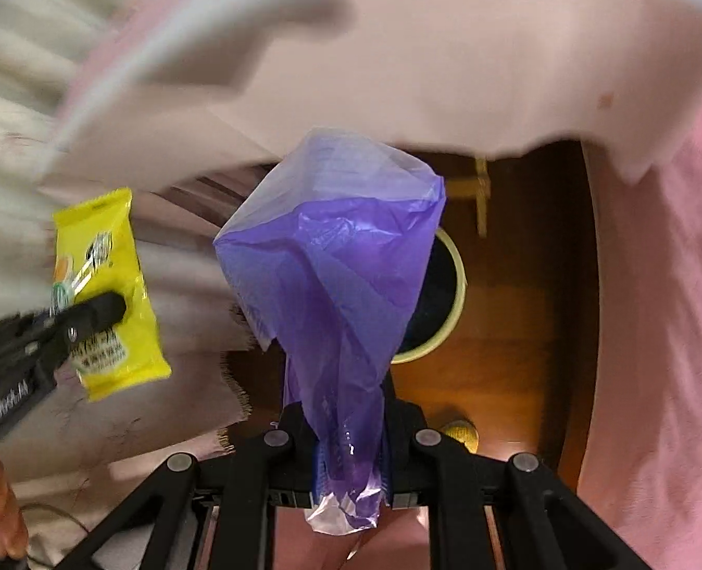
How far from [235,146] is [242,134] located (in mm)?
18

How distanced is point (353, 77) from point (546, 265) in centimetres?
60.9

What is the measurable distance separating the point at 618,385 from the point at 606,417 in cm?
5.8

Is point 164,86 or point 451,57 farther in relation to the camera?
point 164,86

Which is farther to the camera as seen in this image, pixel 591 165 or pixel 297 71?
pixel 591 165

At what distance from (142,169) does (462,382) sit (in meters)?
0.66

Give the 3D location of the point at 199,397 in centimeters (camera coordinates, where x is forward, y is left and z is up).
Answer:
(61.3, 33.2, -24.6)

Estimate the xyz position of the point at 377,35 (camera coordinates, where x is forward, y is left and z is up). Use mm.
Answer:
(110, -11, 111)

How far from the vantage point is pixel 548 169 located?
594 mm

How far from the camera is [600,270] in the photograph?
1.067 ft

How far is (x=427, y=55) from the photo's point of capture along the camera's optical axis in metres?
0.12

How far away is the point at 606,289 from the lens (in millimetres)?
297

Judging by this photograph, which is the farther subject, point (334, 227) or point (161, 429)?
point (161, 429)

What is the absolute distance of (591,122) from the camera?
13.0 cm

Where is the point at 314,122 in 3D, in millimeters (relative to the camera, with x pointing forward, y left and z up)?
(180, 23, 101)

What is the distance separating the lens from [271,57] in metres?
0.13

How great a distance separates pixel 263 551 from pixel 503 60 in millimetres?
189

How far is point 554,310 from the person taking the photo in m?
0.57

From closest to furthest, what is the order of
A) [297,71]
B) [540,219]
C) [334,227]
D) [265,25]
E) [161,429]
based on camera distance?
[334,227] → [265,25] → [297,71] → [161,429] → [540,219]

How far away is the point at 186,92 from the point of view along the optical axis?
146 millimetres

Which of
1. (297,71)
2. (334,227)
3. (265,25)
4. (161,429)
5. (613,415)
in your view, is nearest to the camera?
(334,227)

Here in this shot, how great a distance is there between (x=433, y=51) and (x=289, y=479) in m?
0.17

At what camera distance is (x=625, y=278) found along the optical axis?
9.40 inches
